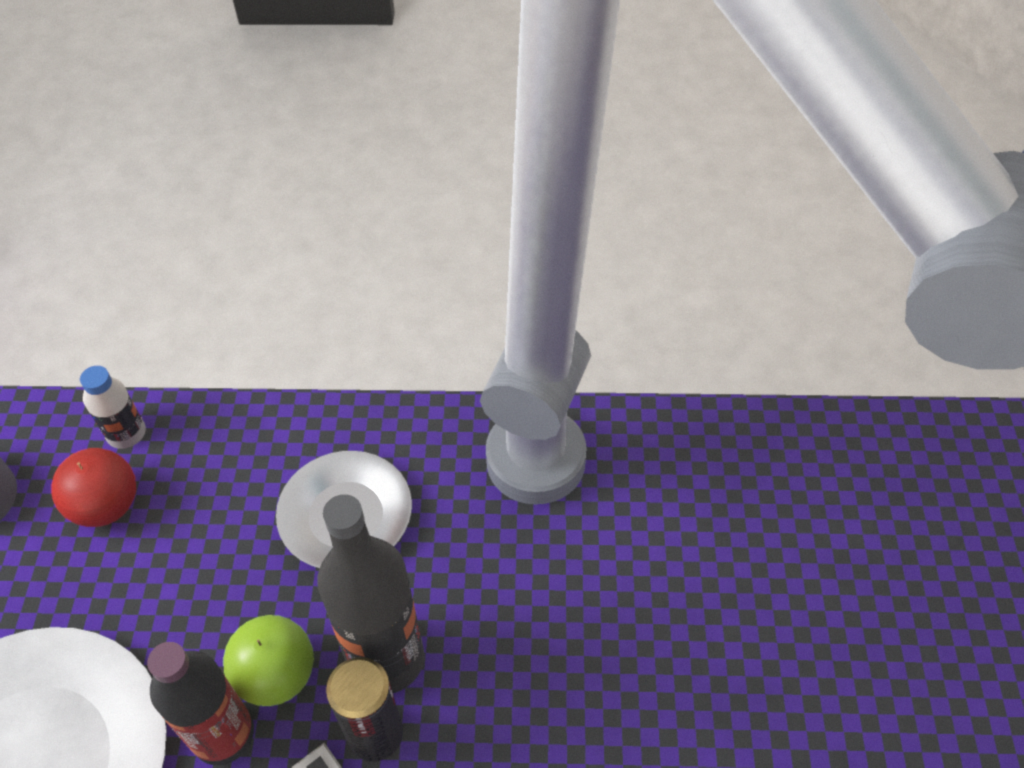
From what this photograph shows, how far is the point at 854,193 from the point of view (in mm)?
2591

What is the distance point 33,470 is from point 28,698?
0.269m

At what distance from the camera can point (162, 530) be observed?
1144 mm

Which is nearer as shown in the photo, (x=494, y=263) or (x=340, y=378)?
(x=340, y=378)

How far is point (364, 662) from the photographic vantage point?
0.916m

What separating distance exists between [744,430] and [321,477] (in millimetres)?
478

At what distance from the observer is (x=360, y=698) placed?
0.898 m

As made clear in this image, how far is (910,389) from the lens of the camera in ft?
7.389

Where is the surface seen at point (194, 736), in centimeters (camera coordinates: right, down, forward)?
(-27.7, 30.8, 92.7)

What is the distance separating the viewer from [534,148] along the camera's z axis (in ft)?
2.520

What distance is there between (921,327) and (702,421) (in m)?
0.621

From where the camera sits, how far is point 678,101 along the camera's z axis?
279.7 centimetres

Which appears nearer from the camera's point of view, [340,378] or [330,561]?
[330,561]

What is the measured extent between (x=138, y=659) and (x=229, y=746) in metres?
0.155

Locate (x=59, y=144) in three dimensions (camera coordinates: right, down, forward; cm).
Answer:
(-116.6, -61.7, 273.8)

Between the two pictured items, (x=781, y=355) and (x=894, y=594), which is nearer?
(x=894, y=594)

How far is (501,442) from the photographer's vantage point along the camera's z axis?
1.161 meters

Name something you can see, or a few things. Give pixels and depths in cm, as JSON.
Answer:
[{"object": "bottle", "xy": [199, 703], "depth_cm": 88.9}]
